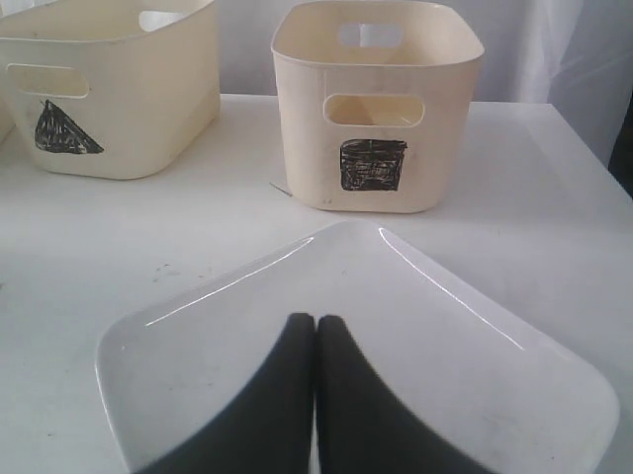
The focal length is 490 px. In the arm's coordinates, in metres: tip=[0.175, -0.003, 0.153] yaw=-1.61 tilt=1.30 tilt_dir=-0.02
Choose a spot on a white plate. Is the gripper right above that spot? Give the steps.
White plate: at (497, 387)
Going straight down, the gripper lands: below the picture
Offset right in the picture ≈ 0.108 m
Offset up in the picture ≈ 0.104 m
Picture right, in the arm's axes = (cos(yaw), sin(yaw)) = (cos(-1.61), sin(-1.61)) = (-0.039, -0.999)
Picture up, in the arm's axes = (-sin(yaw), cos(yaw)) = (0.999, -0.039)
Move = offset right * picture right + offset up * picture up = 0.108 * (-0.039, -0.999) + 0.104 * (0.999, -0.039) = (0.100, -0.112) m
New position = tip + move = (0.175, -0.003) + (0.100, -0.112) = (0.275, -0.115) m
Length of the move = sqrt(0.100^2 + (-0.112)^2) = 0.150 m
Lined up (within 0.02 m)? 0.150 >= 0.02, so no
